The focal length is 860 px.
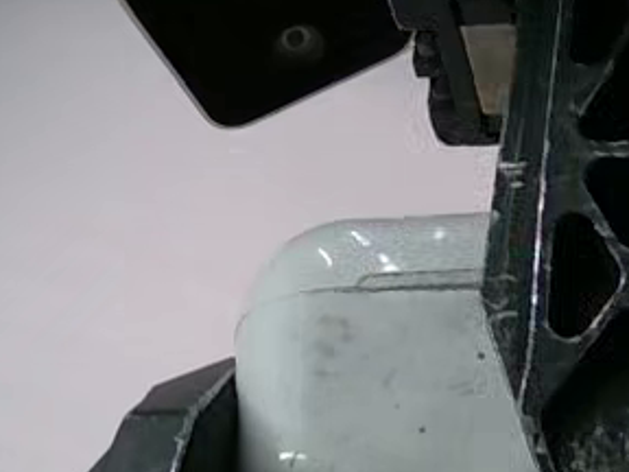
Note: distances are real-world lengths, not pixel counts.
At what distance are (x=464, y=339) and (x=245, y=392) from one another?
0.023m

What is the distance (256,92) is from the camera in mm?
160

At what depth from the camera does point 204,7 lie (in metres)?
0.147

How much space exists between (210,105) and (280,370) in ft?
0.273

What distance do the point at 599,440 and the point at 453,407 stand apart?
0.60 inches

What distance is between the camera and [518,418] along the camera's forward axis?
72 mm

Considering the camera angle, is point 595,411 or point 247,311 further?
point 247,311

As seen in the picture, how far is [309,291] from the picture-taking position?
0.298ft

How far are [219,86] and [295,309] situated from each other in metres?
0.077

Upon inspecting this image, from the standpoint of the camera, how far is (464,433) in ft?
0.262

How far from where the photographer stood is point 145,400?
87mm

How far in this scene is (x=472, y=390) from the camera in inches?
3.18

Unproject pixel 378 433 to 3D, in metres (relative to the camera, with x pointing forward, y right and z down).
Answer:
(0.082, 0.006, 0.019)

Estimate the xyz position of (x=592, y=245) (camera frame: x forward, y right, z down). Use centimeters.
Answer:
(7.5, 2.5, 0.1)

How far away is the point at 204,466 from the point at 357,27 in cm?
9.6

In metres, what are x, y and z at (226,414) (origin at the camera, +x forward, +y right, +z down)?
(0.088, -0.009, 0.018)

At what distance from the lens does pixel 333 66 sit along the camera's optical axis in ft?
0.522

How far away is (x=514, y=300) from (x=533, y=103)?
20 mm

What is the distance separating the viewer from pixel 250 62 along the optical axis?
156mm
